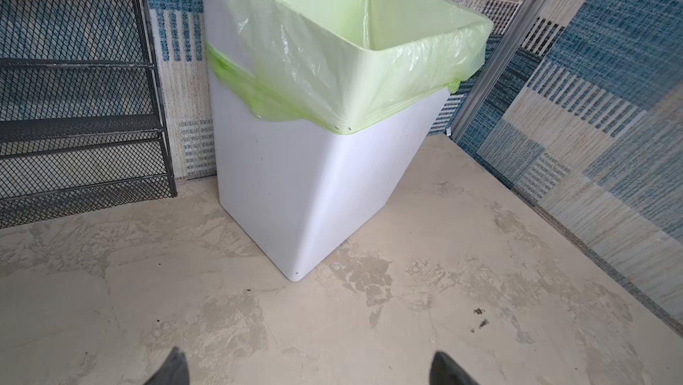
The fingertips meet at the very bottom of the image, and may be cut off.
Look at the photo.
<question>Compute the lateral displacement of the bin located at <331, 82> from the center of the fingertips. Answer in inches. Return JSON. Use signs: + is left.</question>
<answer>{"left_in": -0.8}</answer>
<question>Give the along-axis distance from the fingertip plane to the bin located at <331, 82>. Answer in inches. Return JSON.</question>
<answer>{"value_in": 6.5}</answer>
